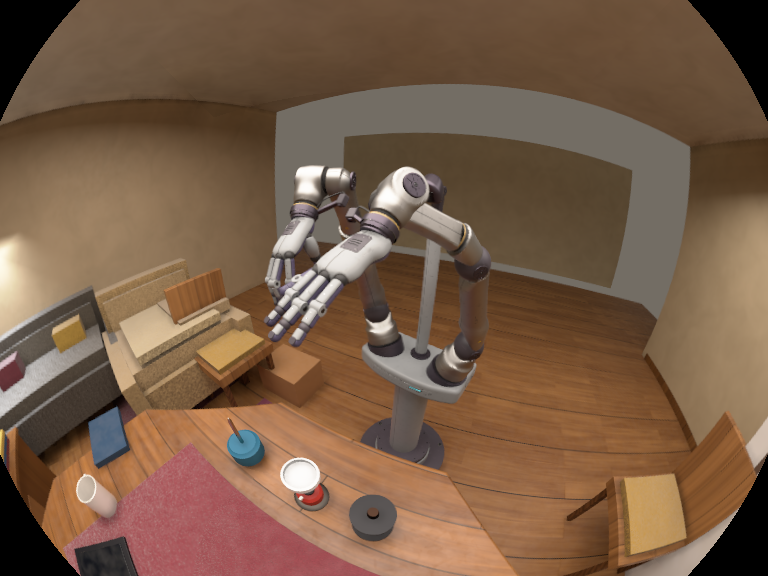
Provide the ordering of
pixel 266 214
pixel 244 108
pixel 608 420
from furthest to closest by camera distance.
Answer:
1. pixel 266 214
2. pixel 244 108
3. pixel 608 420

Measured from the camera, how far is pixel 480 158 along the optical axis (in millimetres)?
4741

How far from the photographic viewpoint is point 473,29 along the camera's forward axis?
1.01 meters

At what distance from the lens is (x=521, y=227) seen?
490.0 centimetres

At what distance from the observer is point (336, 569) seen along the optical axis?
11.80 inches

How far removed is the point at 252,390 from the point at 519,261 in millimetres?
5581

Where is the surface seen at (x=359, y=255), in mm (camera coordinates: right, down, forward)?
(-33, -44, 341)

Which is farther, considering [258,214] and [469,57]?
[258,214]

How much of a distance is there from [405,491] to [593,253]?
6.16 m

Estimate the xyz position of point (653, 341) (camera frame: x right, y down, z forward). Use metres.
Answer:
(3.447, 0.684, 1.837)

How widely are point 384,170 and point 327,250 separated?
241.1 cm

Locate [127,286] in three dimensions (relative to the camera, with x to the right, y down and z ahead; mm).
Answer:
(-2089, -12, 1292)

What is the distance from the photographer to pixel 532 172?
4.37 m

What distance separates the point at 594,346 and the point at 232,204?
514.2 cm

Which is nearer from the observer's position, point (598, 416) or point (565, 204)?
point (598, 416)

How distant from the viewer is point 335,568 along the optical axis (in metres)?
0.30

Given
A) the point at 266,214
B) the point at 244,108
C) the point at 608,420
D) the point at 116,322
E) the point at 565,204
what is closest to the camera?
the point at 116,322

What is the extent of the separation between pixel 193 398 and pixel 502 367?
2.60 meters

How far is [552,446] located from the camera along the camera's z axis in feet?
4.16

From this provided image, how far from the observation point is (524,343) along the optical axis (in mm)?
2495

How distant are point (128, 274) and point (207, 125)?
2.02m

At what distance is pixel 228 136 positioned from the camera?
249.6cm
